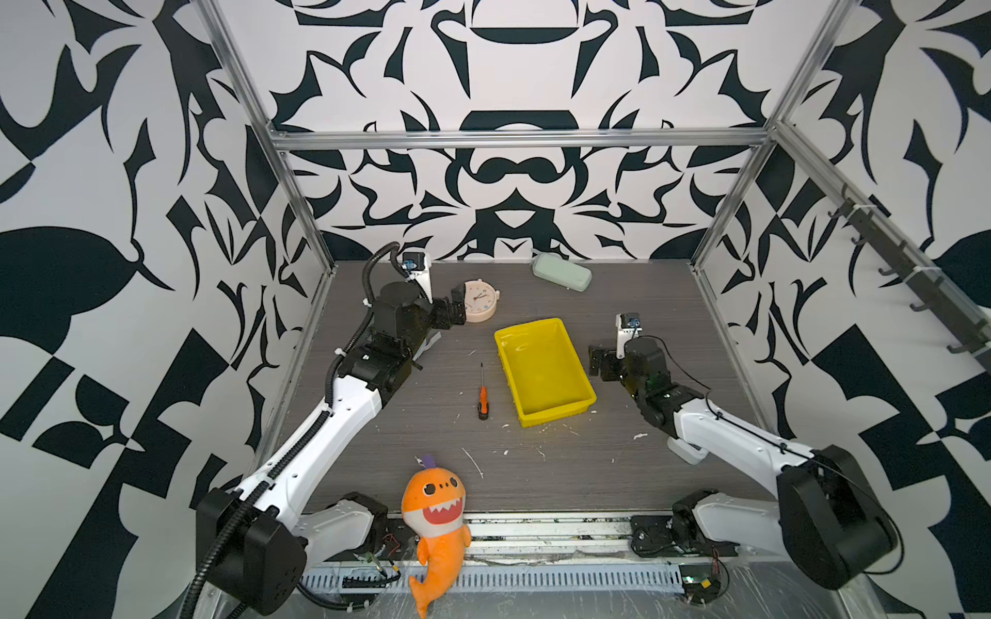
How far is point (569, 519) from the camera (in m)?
0.783
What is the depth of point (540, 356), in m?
1.006
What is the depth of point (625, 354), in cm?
69.7
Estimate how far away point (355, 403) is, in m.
0.502
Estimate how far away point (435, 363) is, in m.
1.014
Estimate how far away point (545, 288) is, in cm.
117.6
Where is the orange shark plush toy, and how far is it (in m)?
(432, 503), 0.721 m
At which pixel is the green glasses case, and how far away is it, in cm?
(550, 267), 119.3 cm
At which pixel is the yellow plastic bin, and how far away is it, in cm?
(548, 380), 98.7 cm
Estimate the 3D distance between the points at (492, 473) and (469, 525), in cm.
10.8
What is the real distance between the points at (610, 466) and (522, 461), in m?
0.191
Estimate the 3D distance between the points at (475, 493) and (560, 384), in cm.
32.1
